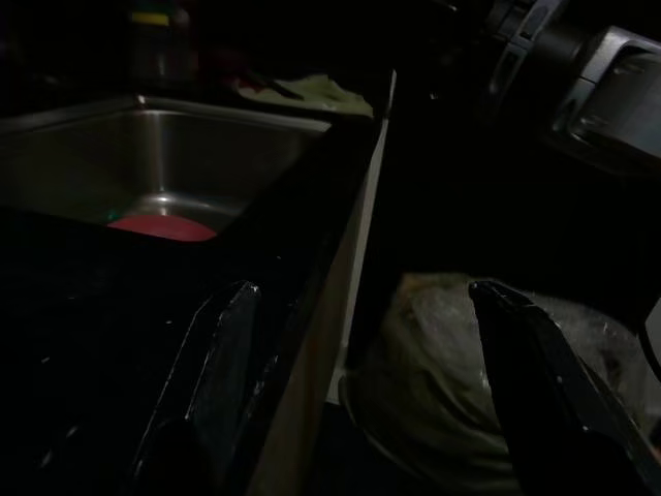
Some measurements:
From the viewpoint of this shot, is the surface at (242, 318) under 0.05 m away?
No
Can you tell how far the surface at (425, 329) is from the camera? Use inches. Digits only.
29.6
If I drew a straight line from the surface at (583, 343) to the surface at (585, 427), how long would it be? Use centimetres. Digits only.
75.8
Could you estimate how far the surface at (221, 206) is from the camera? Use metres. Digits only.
0.751
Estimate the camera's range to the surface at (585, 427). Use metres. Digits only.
0.064
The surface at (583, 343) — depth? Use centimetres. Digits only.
70.4
